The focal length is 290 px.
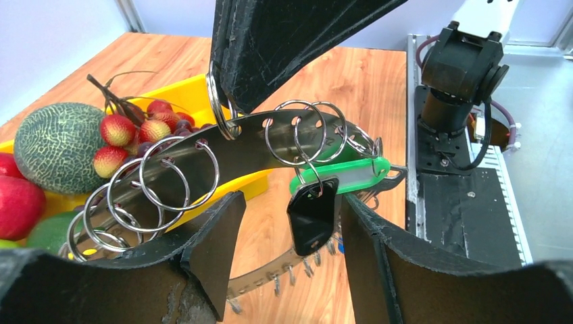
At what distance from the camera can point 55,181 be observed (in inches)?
13.34

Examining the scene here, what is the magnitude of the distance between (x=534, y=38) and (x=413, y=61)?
0.843 feet

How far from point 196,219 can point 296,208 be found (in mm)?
42

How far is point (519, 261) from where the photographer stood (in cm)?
31.0

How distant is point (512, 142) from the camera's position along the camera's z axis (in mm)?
421

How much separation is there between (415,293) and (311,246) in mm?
82

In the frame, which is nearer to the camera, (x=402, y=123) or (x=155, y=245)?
(x=155, y=245)

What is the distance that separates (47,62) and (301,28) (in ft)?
2.46

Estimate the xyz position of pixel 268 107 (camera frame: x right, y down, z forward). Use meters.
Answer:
(-0.041, -0.101, 0.519)

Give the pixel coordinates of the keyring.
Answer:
(215, 98)

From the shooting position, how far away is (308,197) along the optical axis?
124mm

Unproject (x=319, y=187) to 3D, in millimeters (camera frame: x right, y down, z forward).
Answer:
(12, 10, 123)

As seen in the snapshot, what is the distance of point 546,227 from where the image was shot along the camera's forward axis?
337 mm

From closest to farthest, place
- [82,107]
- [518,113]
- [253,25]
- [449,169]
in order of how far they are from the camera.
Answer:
1. [253,25]
2. [82,107]
3. [449,169]
4. [518,113]

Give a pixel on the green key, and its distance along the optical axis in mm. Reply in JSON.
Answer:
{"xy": [358, 174], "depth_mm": 131}

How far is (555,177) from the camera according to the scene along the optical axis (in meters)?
0.38

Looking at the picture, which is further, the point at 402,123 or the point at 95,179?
the point at 402,123

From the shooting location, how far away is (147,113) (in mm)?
409

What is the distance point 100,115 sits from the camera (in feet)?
1.21
